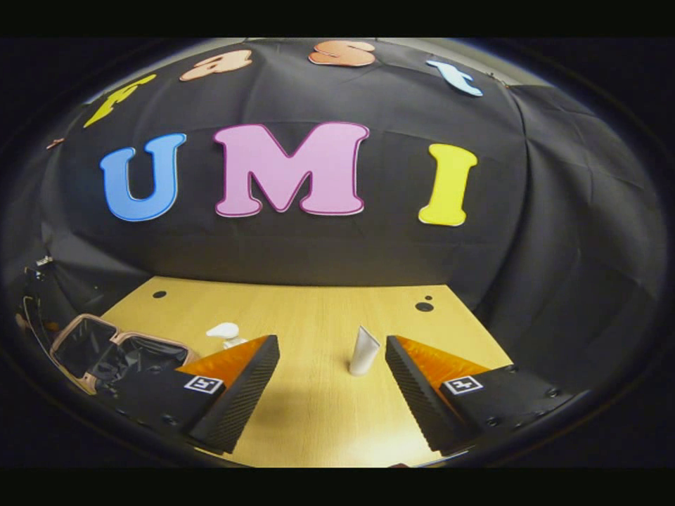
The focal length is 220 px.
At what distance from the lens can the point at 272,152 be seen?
1.399ft

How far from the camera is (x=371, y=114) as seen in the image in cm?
39.8

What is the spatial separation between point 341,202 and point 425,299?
0.424m

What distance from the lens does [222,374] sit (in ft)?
0.256

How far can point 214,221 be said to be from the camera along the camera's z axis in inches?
18.90

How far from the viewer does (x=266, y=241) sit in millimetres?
533

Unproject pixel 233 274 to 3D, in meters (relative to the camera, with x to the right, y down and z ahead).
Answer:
(-0.315, 0.069, 0.586)

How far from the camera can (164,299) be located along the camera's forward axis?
508mm

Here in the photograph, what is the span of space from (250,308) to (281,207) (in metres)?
0.320

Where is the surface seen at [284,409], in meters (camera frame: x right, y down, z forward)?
(-0.089, 0.302, 0.256)

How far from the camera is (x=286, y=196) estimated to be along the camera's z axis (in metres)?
0.481

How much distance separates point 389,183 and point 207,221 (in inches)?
18.94

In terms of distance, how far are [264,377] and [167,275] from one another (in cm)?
72.3

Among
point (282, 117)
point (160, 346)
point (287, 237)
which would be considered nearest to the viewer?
point (160, 346)

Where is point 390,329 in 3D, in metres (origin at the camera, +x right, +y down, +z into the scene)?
(0.136, 0.217, 0.493)

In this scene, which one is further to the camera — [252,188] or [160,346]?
[252,188]

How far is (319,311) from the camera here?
551 millimetres

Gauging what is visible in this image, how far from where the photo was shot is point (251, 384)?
0.080 m

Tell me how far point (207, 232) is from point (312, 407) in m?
0.532

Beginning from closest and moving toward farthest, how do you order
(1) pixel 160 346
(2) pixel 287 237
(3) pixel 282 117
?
(1) pixel 160 346
(3) pixel 282 117
(2) pixel 287 237

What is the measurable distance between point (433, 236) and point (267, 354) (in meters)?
0.576

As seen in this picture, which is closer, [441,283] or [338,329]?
[338,329]
